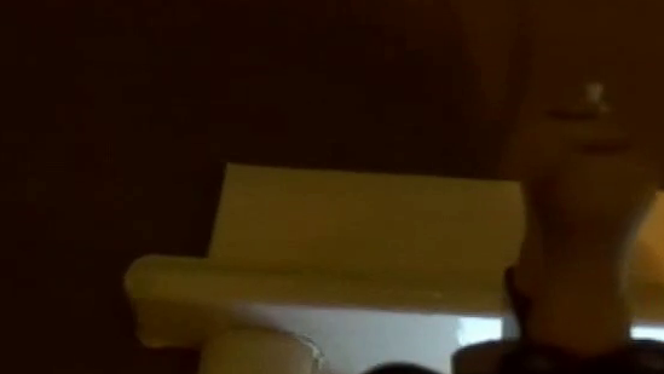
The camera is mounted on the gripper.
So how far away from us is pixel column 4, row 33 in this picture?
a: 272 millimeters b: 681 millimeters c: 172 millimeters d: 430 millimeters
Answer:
d
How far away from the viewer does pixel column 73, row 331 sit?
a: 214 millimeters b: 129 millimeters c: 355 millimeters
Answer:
c
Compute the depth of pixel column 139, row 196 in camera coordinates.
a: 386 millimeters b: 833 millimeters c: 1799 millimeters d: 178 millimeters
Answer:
a
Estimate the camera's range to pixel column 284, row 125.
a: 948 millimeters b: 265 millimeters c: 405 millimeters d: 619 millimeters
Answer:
c
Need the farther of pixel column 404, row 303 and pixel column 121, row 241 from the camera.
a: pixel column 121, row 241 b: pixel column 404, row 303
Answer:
a
